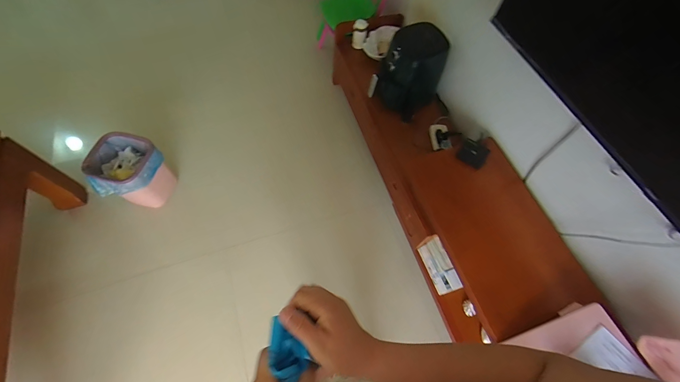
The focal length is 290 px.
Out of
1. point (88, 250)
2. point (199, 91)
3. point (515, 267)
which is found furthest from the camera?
point (199, 91)

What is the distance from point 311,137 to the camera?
189.2 cm

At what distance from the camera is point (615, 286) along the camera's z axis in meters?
0.955

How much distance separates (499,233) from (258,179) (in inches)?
58.97

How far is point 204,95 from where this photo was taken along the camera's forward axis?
2.030 m

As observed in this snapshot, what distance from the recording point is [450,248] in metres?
1.017

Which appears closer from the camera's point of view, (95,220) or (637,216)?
(637,216)

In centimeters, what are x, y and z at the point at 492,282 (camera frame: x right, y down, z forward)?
(53.0, 31.8, 100.1)

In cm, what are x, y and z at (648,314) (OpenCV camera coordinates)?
(97.8, 39.0, 91.4)

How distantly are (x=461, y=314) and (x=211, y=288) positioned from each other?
4.006 feet

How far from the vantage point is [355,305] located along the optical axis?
4.743 feet

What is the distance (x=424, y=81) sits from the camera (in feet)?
4.538

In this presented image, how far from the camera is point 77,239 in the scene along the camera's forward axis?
4.618ft

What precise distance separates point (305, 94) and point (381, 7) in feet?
2.296

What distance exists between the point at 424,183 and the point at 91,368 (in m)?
1.531

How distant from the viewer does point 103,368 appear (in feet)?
3.940

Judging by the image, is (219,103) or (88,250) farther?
(219,103)

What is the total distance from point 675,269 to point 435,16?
1.214m

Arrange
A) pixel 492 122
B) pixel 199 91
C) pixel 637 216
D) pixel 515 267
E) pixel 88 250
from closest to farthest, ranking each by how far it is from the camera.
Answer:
pixel 637 216 → pixel 515 267 → pixel 492 122 → pixel 88 250 → pixel 199 91

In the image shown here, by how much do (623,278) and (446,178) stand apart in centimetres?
62.1

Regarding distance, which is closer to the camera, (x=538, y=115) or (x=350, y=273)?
(x=538, y=115)

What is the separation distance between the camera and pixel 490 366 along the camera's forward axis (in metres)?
0.318

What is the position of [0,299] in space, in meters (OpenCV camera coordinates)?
(-1.025, 0.328, 0.872)
